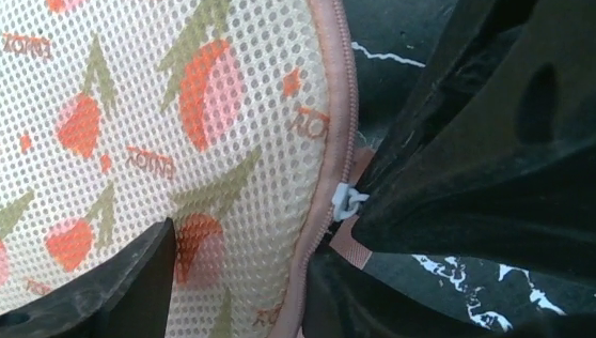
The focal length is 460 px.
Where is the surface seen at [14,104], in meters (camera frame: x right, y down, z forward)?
(-0.100, -0.023, 0.152)

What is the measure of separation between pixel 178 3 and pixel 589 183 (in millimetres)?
101

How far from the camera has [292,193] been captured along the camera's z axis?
115 mm

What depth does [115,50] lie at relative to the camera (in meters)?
0.135

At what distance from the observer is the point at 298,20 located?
0.109m

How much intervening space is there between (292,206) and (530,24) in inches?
2.80

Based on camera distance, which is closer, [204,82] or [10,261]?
[204,82]

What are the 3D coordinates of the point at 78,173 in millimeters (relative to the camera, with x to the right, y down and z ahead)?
(-75, 2, 149)

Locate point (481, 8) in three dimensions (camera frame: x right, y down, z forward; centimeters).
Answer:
(2.7, -2.4, 7.4)

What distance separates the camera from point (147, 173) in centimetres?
13.8

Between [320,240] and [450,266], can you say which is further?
[450,266]

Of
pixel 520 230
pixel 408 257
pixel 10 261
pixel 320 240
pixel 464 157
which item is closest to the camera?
pixel 464 157

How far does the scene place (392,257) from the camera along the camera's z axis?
214 millimetres

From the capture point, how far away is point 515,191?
0.264 feet

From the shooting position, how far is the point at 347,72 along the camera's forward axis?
0.109 metres

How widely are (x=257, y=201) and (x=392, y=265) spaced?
0.113 metres

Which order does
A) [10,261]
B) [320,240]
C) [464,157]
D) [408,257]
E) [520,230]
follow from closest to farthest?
[464,157] < [520,230] < [320,240] < [10,261] < [408,257]

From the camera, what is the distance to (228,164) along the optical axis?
0.123 m

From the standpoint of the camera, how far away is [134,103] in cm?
13.6

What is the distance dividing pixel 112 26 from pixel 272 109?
60 mm

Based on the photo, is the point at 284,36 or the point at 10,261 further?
the point at 10,261

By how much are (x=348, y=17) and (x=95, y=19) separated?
0.104 metres

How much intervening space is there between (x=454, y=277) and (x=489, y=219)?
5.35 inches
